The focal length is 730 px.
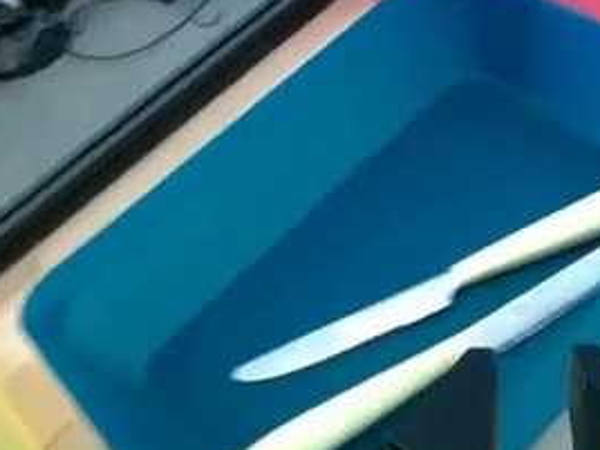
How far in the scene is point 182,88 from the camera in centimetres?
45.4

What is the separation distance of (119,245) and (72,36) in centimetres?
209.6

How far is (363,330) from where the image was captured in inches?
12.66

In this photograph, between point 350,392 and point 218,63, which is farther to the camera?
point 218,63

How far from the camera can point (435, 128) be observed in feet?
1.244

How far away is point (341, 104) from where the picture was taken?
36.7 cm

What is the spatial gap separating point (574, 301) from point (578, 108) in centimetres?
10.2

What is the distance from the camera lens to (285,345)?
0.336 m

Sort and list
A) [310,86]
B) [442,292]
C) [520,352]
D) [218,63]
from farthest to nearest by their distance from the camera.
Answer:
[218,63], [310,86], [442,292], [520,352]

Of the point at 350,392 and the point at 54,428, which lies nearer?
the point at 350,392

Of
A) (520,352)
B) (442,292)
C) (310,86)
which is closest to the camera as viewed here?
(520,352)

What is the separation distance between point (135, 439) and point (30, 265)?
0.176 meters

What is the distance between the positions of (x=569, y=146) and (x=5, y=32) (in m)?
2.314

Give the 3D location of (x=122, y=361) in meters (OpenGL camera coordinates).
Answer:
(-0.080, -0.064, -0.360)

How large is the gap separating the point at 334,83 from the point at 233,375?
144mm

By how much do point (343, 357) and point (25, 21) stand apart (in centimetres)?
228.1

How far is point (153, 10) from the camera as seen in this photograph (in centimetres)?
220.9

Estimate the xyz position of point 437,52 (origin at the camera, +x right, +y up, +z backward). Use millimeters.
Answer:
(73, 91, -377)

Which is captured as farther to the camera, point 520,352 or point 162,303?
point 162,303

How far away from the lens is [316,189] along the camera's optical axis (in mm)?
380

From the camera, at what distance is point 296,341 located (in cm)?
33.6

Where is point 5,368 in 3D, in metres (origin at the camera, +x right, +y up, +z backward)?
(-0.145, -0.073, -0.404)

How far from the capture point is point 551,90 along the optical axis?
0.341 metres
